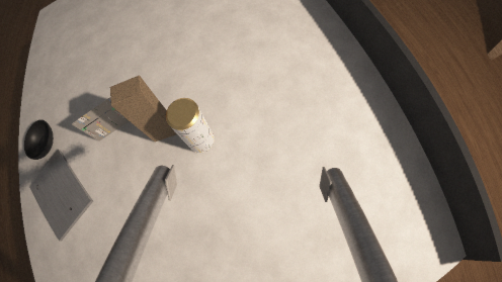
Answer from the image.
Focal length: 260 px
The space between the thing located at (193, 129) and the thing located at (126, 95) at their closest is 24 mm.
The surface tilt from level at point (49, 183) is 0 degrees.
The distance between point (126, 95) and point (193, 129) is 114 mm.
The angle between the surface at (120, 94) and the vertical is 89 degrees.
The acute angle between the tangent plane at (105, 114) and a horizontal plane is 90 degrees.
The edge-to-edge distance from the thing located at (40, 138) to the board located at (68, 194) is 14 mm.
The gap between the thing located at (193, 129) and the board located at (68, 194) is 246 mm.
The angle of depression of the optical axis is 72 degrees.
